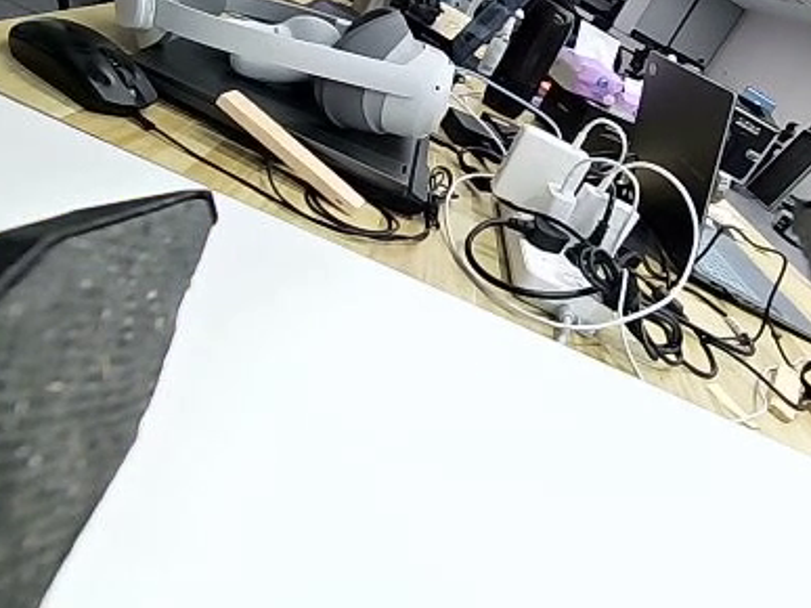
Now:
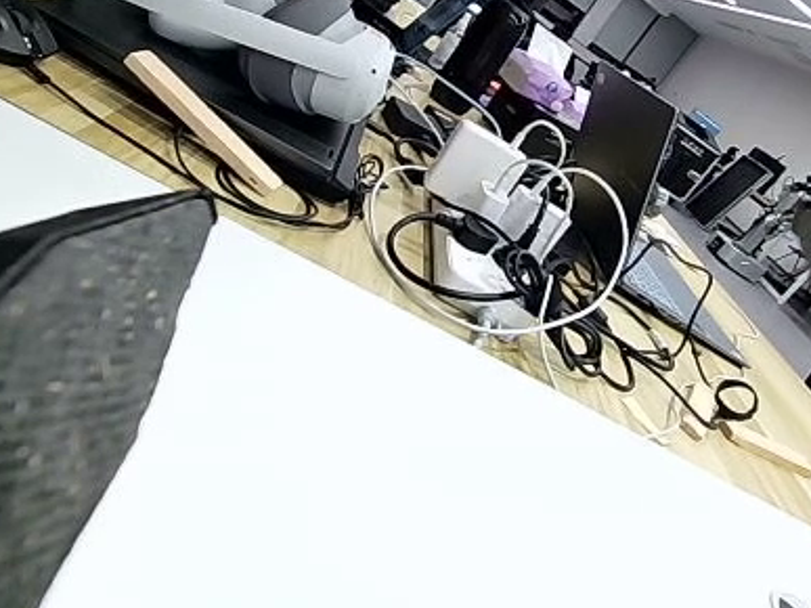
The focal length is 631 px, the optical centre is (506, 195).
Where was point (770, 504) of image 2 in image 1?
out of view
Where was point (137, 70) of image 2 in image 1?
[228, 109]
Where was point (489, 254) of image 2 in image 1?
[562, 253]
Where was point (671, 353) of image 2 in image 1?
[751, 338]
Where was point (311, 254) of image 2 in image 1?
[397, 265]
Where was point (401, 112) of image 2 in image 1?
[460, 121]
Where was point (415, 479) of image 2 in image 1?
[522, 468]
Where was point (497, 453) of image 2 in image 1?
[593, 442]
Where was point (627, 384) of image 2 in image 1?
[710, 371]
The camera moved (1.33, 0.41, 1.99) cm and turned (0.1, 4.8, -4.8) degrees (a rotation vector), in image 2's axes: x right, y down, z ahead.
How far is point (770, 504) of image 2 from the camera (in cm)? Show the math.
In image 1: out of view, so can't triangulate
Depth ≈ 56.5 cm
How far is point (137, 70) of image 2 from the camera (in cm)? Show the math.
In image 1: (228, 109)
Lens distortion: small
With the camera's turn undone = (228, 109) rotated by (-0.1, -4.8, 4.8) degrees = (171, 80)
Disparity in x = 171 - 137 = 34 px
Pixels from centre = 171 - 506 = -335 px
Depth = (focal length · move right - pixels from centre · move ahead) / disparity = (631 · 1.33 - (-335) · 1.99) / 34 = (839.23 - (-666.65)) / 34 = 1505.88 / 34 = 44.3 cm
